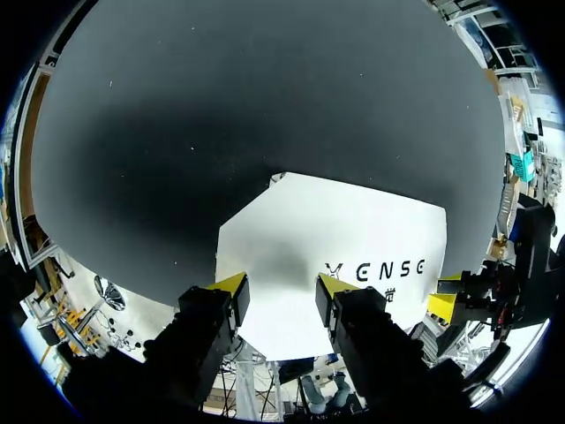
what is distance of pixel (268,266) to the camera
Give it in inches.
about 4.7 in

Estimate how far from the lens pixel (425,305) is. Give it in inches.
about 5.5 in

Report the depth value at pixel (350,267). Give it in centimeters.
about 13.3 cm

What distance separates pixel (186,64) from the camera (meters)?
about 0.121 m

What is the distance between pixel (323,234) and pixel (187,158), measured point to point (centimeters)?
about 13.0 cm

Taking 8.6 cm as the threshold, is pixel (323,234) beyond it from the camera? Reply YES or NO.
YES

